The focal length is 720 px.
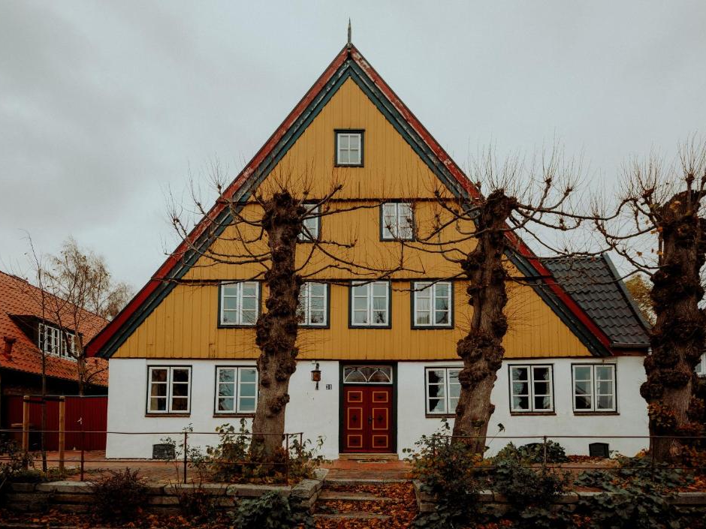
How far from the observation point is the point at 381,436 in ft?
62.5

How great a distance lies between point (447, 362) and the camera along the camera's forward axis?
62.5ft

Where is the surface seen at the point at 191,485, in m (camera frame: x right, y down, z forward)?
(-2.62, 3.60, 11.65)

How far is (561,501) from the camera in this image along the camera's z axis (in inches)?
434

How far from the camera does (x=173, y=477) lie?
41.5 feet

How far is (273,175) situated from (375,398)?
6625 mm

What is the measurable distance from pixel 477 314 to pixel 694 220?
4.61m

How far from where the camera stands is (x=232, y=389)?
19081mm

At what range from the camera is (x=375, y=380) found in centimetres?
1932

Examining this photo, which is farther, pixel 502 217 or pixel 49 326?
pixel 49 326

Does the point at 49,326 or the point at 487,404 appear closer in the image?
the point at 487,404

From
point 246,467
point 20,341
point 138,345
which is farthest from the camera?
point 20,341

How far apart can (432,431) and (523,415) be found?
2.44 metres

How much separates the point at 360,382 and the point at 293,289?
6.35m

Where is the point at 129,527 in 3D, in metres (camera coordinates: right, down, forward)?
(-3.43, 4.03, 10.99)

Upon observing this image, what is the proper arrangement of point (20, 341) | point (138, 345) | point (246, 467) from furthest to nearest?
point (20, 341), point (138, 345), point (246, 467)

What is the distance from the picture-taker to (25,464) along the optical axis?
40.4ft

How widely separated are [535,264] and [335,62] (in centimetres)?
765

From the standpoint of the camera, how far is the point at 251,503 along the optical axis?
1078cm

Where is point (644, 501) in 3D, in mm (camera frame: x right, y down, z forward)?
(4359, 3545, 10737)

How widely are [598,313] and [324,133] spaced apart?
360 inches

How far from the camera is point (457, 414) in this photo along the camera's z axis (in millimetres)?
13696
